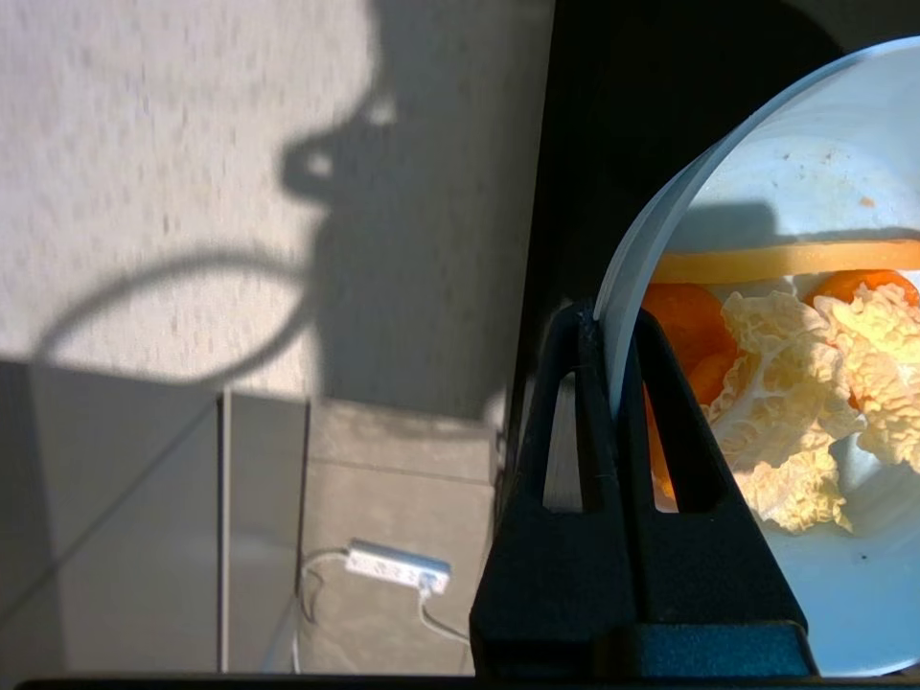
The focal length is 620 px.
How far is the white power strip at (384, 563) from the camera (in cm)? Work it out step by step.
Real size ≈ 21.2 cm
Endpoints: (348, 554), (448, 579)
Apparent size = √((448 - 348)² + (579 - 554)²) = 103 px
Distance = focal length · real size / apparent size = 620 · 21.2 / 103 = 127.6 cm
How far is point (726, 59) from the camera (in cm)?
21.7
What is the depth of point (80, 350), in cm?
24.6
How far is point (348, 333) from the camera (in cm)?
25.2
